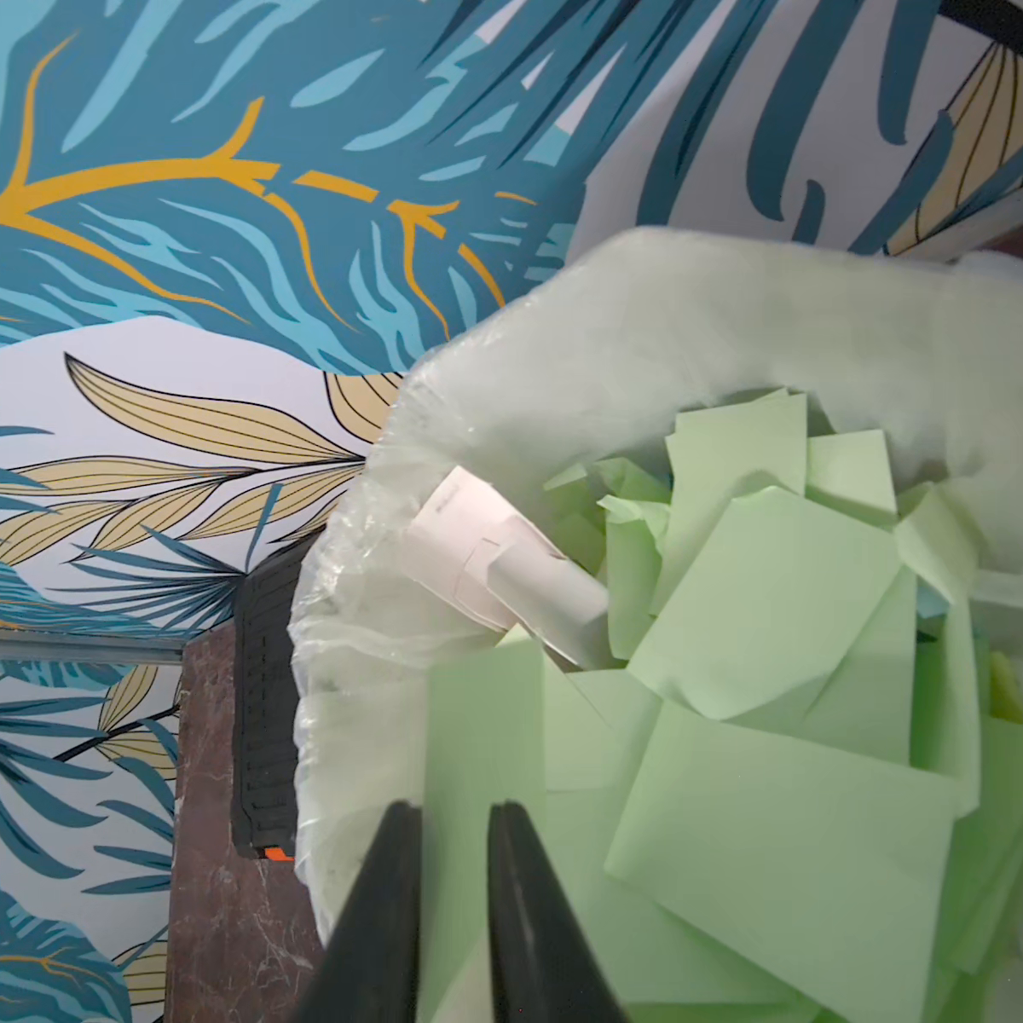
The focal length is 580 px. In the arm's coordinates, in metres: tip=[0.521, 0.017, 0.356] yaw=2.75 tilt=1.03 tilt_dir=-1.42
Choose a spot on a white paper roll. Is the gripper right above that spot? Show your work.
White paper roll: at (505, 565)
Going straight down, the gripper lands at: (455, 831)
Error right in the image ≈ -0.054 m, after correcting for the viewing angle (in raw pixels, the point is right of the landing spot)
Error up in the image ≈ 0.071 m
Image right, in the arm's axes = (cos(yaw), sin(yaw)) = (cos(2.75), sin(2.75)) = (-0.924, 0.382)
Image up, in the arm's axes = (-sin(yaw), cos(yaw)) = (-0.382, -0.924)
Move = error right · image right + error up · image up = -0.054 · (-0.924, 0.382) + 0.071 · (-0.382, -0.924) = (0.023, -0.086) m
New position = tip + move = (0.521, 0.017) + (0.023, -0.086) = (0.544, -0.069) m
Distance to move = √(0.023² + (-0.086)²) = 0.089 m
Lined up (within 0.02 m)? 0.089 ≥ 0.02, so no
